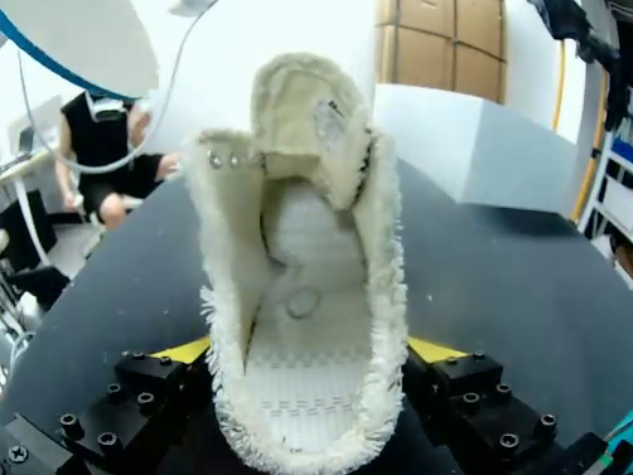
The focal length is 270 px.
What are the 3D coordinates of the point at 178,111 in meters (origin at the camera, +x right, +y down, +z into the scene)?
(-0.820, -0.765, 1.320)

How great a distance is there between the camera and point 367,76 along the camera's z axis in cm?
127.3

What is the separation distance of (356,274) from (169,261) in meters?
0.140

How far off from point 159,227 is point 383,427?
9.67 inches

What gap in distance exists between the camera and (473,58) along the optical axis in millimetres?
1047

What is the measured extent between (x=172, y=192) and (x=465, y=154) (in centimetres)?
37.3

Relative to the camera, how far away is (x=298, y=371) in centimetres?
10.8

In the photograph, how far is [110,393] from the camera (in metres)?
0.052

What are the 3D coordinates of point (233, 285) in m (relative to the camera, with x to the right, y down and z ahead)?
(-0.031, 0.018, 0.096)

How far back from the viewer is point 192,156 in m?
0.104

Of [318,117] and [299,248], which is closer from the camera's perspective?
[318,117]

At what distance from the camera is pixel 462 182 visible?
303 millimetres

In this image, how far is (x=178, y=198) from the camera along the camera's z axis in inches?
11.08

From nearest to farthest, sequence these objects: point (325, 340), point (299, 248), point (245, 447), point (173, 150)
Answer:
point (245, 447)
point (325, 340)
point (299, 248)
point (173, 150)

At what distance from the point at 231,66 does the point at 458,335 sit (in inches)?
62.20

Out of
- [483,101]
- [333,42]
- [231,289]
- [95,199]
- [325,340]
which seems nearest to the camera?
[231,289]

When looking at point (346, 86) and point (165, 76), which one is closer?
point (346, 86)

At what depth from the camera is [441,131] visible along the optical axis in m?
0.331

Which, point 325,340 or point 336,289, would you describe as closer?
point 325,340

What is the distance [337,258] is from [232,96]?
147.8 cm

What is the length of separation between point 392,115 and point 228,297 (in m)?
0.506

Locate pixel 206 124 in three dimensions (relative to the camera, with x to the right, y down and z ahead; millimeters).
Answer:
(-645, -676, 1382)

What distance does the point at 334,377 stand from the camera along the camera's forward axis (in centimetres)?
10.6
